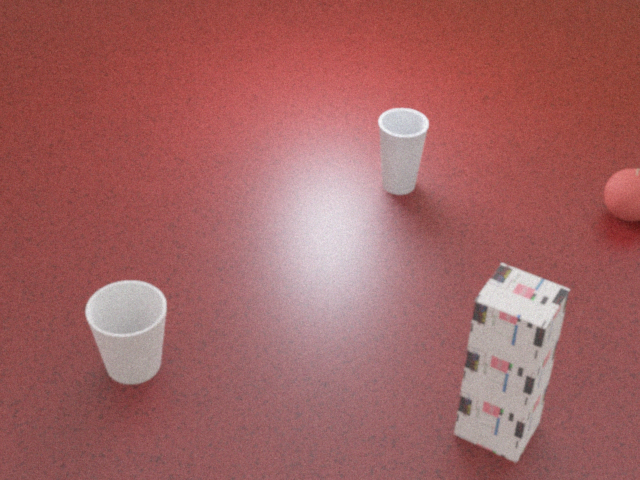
Measured in 3D, the distance from the cup at pixel <401, 148> to the box at pixel <509, 360> is 0.47 meters.
The cup at pixel <401, 148> has a depth from the camera of 1.53 meters.
The estimated depth of the box at pixel <509, 360> from the camera is 1.14 meters.
Along the camera's viewing axis, the point at <147, 289> is 1.30 meters out.
